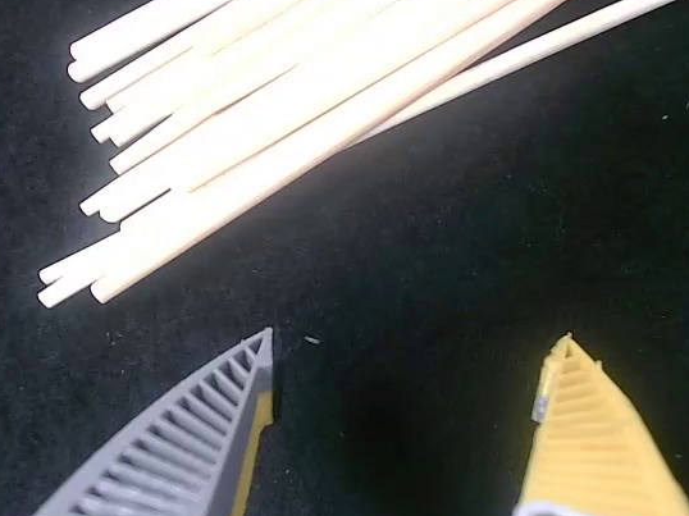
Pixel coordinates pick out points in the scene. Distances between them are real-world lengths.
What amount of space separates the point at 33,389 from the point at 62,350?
0.040 feet

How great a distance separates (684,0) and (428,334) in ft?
0.41

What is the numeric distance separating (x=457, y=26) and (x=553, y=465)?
0.384 feet

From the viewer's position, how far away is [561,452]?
0.348ft

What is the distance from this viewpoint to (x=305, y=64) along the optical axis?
16.4 centimetres

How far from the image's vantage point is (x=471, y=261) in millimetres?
155

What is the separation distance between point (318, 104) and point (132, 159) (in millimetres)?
55

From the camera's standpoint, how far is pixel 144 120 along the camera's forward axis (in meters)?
0.17

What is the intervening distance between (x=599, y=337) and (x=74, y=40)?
177 mm

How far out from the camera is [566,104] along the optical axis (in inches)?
6.50

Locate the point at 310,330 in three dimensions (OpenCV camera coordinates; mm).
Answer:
(-9, 19, 154)

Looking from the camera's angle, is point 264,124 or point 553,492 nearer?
point 553,492

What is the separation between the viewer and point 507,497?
0.14m

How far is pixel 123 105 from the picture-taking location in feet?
0.56

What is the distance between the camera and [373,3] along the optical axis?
166 millimetres

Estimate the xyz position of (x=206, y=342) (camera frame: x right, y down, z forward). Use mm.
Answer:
(-37, 23, 155)

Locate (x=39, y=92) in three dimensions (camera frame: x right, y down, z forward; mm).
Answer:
(-94, -51, 180)

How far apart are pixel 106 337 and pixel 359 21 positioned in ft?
0.37

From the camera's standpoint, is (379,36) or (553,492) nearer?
(553,492)

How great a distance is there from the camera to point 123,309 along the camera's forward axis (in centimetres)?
16.0

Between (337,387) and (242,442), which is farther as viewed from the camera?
(337,387)
